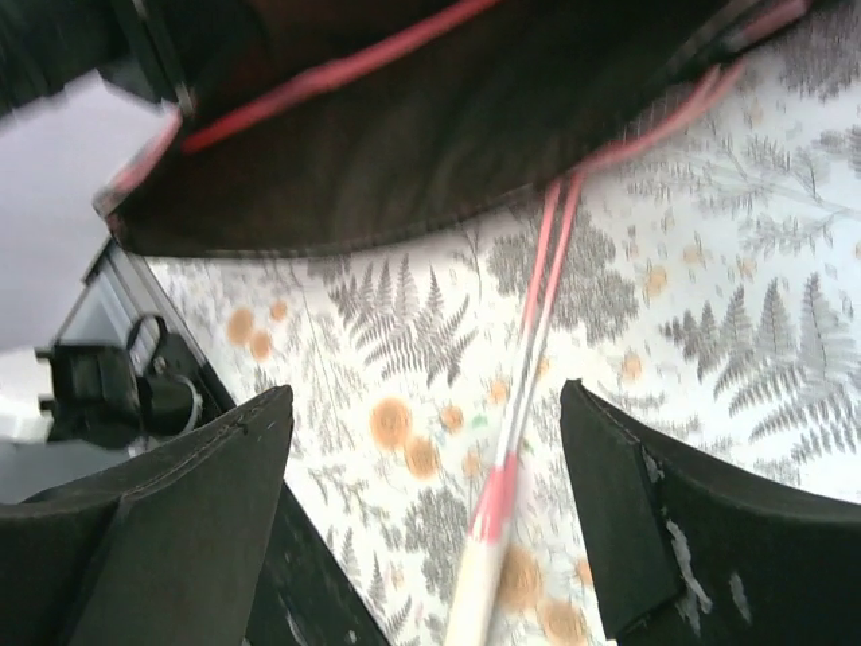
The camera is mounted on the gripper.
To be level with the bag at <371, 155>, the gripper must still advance 11.1 in.
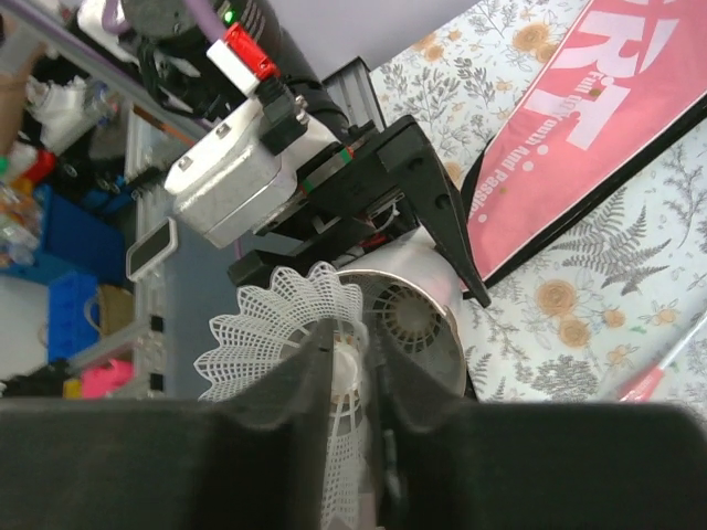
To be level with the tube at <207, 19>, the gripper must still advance 3.1 in.
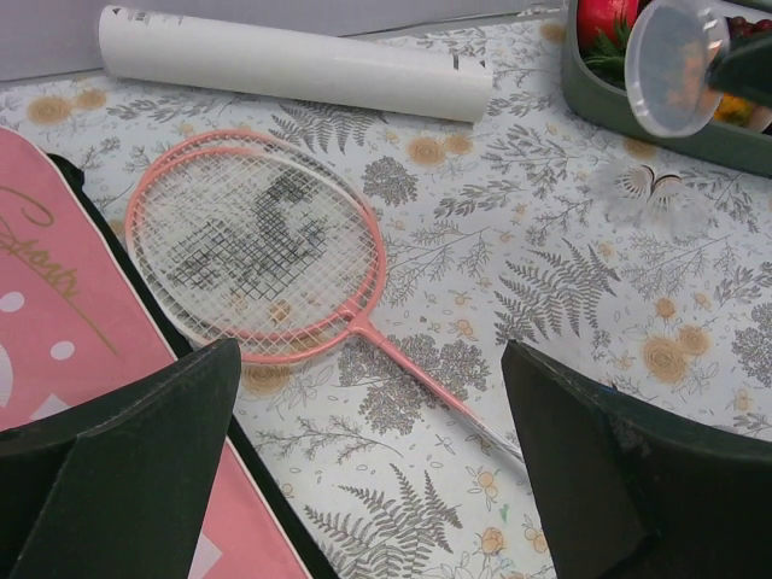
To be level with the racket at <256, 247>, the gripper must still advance 9.0 in.
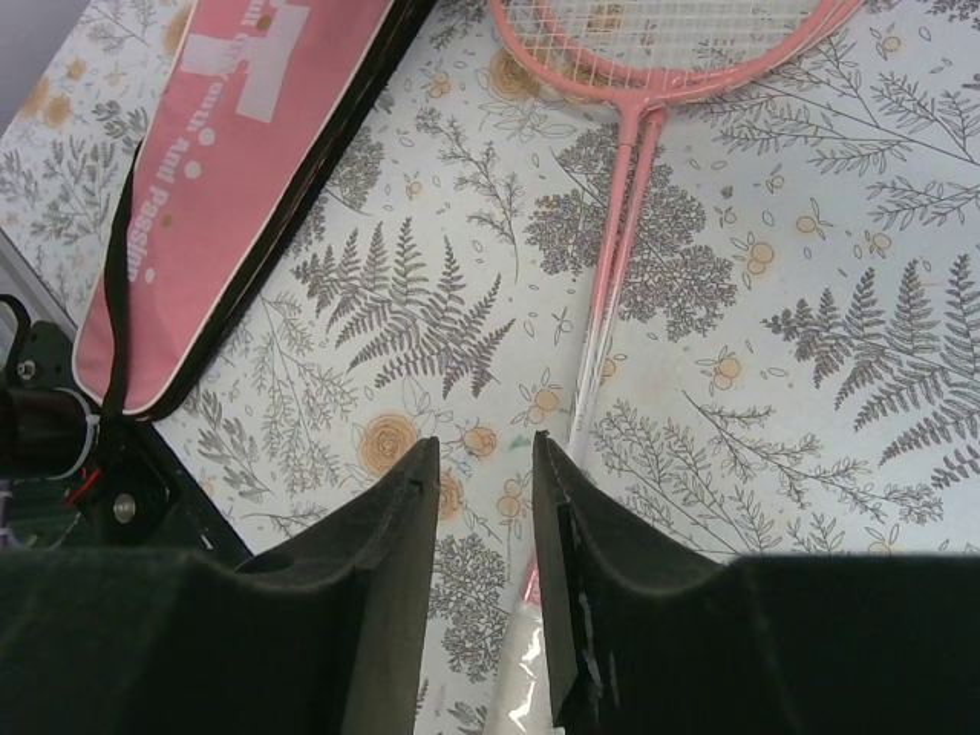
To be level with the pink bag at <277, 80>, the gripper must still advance 12.6 in.
